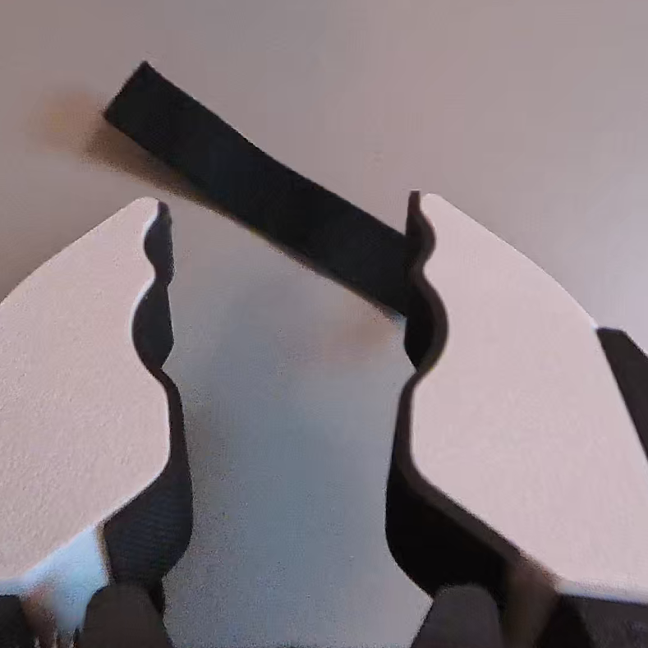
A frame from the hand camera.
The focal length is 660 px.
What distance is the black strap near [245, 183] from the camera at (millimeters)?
195
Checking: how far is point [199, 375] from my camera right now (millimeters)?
191
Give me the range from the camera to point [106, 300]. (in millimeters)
96
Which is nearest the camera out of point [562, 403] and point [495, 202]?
point [562, 403]
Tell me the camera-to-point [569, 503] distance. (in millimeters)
73
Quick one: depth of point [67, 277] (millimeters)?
100
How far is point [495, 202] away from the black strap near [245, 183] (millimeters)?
75
